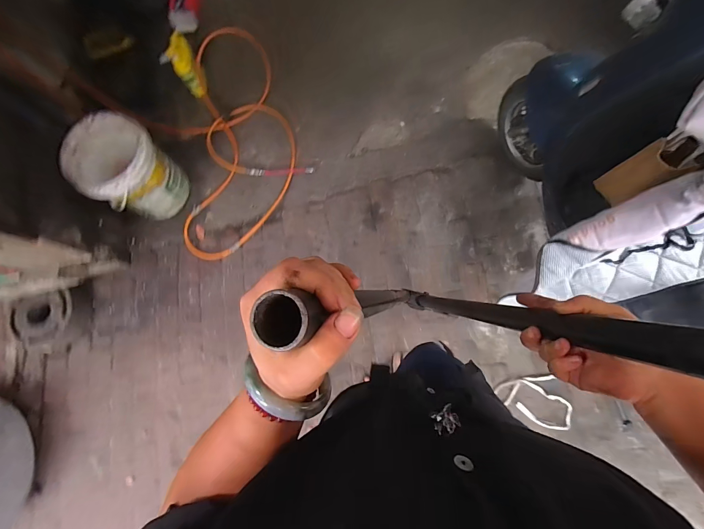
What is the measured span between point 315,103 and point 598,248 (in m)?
1.360

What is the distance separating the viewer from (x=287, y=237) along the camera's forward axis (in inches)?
55.38

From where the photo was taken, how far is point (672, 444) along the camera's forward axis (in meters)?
0.265

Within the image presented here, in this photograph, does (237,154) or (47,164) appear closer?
(47,164)

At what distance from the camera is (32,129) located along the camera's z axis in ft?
3.329

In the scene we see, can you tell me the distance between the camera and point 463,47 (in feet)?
4.999

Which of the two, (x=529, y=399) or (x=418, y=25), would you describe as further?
(x=418, y=25)

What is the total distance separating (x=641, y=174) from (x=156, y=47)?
7.060 feet

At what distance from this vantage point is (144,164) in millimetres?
1134

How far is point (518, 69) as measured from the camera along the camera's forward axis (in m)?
1.500

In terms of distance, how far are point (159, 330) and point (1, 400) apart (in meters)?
0.566

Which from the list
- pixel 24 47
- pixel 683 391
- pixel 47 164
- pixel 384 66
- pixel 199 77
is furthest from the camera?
pixel 384 66

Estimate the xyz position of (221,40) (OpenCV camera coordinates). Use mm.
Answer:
(-583, -1003, 1423)

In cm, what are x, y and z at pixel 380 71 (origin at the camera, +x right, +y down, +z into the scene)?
(14.0, -96.4, 159.0)

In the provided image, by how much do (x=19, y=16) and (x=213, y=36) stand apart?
0.651m

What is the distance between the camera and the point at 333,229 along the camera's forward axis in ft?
4.590

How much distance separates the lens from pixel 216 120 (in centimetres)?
145.8

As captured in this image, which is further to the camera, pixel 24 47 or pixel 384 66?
pixel 384 66

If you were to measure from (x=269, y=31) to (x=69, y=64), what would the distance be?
0.909 meters

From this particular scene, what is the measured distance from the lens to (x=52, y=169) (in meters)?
1.065

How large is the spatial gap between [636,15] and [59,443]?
226.4cm

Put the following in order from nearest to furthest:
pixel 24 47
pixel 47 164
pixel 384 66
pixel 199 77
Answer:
pixel 47 164 < pixel 24 47 < pixel 199 77 < pixel 384 66

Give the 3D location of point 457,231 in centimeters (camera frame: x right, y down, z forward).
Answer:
(45.0, -14.0, 135.8)
